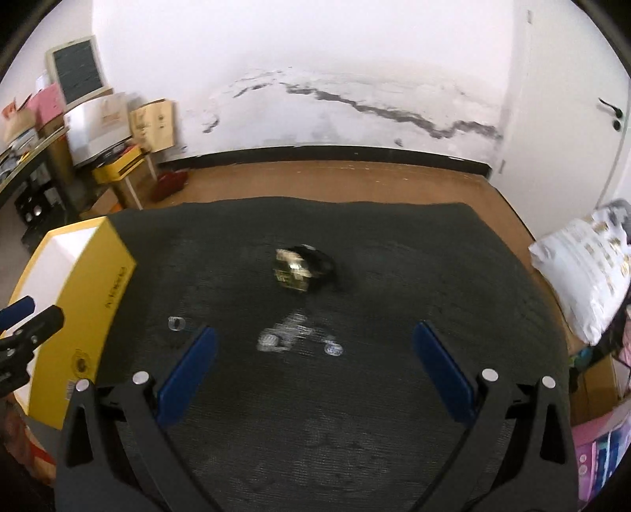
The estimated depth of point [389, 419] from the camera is 192 millimetres.
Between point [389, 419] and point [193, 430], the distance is 201 millimetres.
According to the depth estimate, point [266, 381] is 223 millimetres from the camera.
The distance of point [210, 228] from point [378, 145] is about 1357 millimetres.
